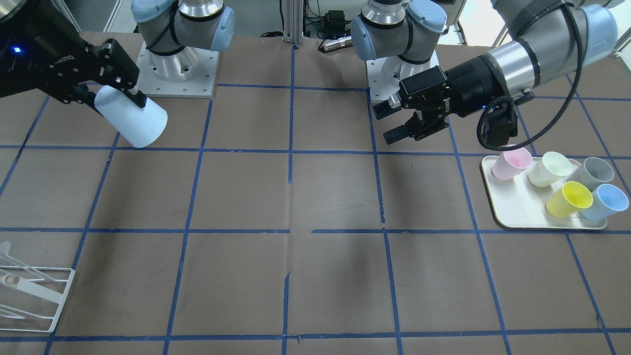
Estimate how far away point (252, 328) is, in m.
0.74
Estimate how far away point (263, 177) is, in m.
0.93
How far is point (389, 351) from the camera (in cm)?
72.9
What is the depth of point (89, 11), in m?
2.48
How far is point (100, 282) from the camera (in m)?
0.77
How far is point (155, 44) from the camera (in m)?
0.96
